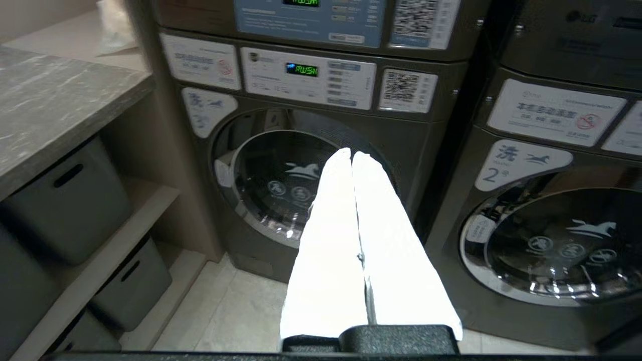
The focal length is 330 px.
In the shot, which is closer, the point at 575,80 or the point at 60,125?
the point at 575,80

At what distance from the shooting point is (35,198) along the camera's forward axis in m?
0.734

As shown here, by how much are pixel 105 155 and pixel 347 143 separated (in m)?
0.627

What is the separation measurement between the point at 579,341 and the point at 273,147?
122.0 cm

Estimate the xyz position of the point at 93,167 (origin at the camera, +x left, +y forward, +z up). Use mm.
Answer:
(577, 839, 44)

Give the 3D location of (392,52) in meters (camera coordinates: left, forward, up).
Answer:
(-0.136, 0.610, 0.246)

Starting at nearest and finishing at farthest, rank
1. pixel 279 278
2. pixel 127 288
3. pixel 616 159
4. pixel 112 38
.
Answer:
1. pixel 616 159
2. pixel 112 38
3. pixel 127 288
4. pixel 279 278

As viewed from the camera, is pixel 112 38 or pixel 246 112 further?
pixel 112 38

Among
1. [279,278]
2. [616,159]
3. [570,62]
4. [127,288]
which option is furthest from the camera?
[279,278]

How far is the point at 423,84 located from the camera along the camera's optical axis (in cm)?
64.6

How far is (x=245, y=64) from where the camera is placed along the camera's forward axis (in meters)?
0.697

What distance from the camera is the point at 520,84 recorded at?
59.1cm

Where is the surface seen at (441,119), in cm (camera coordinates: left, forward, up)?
(-26.1, 70.4, 14.0)

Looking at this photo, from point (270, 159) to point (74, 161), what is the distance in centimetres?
46.7

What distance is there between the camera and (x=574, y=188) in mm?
712

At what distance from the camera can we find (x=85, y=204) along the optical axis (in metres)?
0.850

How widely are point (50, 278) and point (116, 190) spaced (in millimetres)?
261

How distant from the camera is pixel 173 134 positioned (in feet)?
3.010

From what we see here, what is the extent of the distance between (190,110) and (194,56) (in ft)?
0.524

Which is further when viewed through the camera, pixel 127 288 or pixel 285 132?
pixel 127 288

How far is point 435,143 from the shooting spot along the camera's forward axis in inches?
29.52

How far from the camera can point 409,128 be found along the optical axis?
0.722 meters

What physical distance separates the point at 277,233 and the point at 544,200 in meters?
0.747
